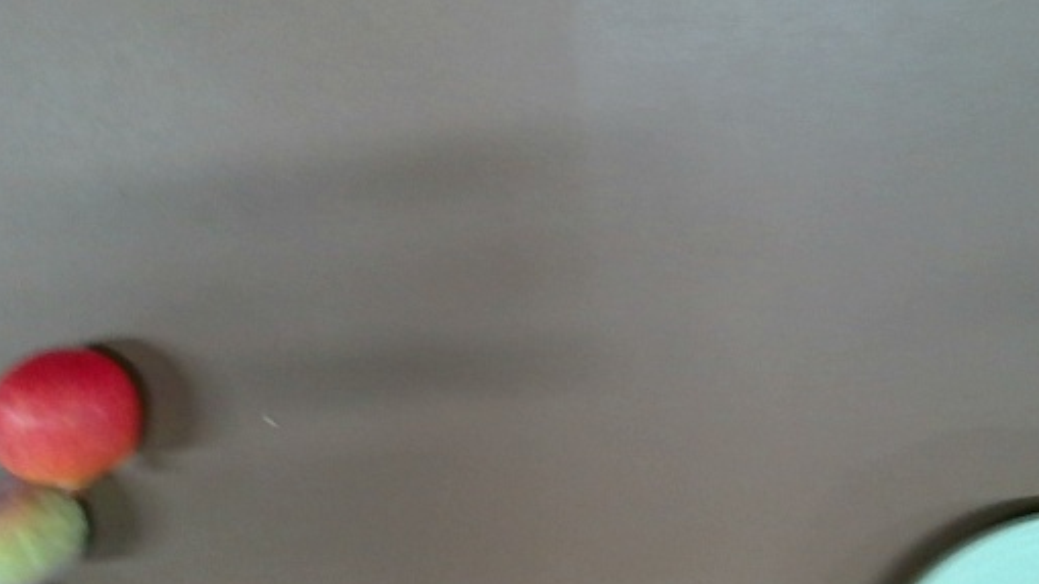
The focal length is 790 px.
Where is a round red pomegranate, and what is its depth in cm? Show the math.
Location: (66, 417)
Edges: (64, 350), (64, 489)
Size in pixels = 489 − 350 = 139 px
Physical size ≈ 7.8 cm
Distance = focal length × physical size ÷ size in pixels = 790 × 7.8 ÷ 139 = 44.3 cm
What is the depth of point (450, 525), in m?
0.50
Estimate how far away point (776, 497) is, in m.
0.47
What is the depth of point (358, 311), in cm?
45.4
